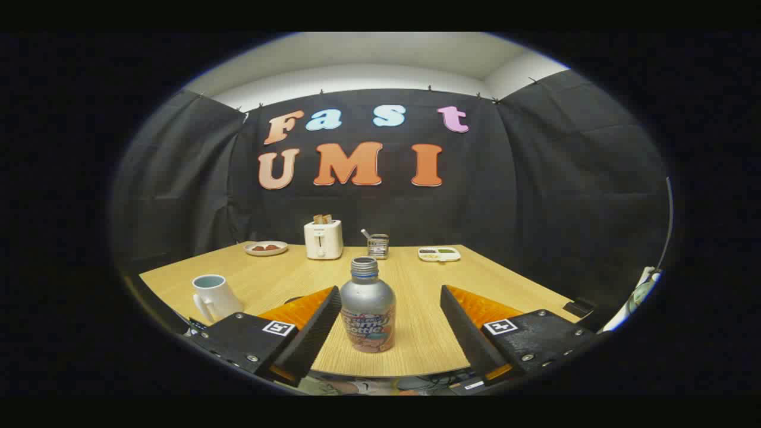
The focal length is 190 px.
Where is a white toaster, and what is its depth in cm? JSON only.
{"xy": [323, 238], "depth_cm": 61.0}
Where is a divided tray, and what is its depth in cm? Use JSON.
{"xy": [439, 254], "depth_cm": 65.2}
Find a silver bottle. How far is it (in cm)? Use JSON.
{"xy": [367, 306], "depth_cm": 17.6}
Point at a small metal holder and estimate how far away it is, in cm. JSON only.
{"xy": [377, 245], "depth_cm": 65.9}
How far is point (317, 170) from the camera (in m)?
0.83
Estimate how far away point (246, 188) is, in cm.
78.4
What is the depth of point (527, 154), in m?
0.73
